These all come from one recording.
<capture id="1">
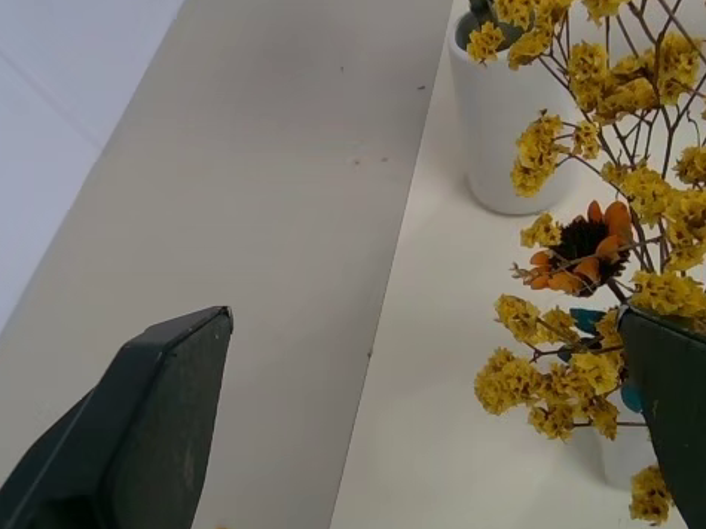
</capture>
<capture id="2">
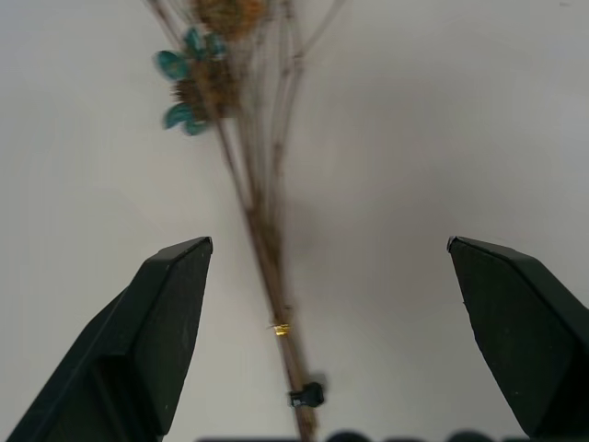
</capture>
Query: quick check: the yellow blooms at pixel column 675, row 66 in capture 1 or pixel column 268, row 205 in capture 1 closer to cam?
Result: yellow blooms at pixel column 675, row 66 in capture 1
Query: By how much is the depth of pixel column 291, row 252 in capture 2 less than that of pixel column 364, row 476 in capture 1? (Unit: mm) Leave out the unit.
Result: 200
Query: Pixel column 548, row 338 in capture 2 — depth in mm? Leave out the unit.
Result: 66
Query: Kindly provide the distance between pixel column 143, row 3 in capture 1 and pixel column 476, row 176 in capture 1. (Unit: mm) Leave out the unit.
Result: 545
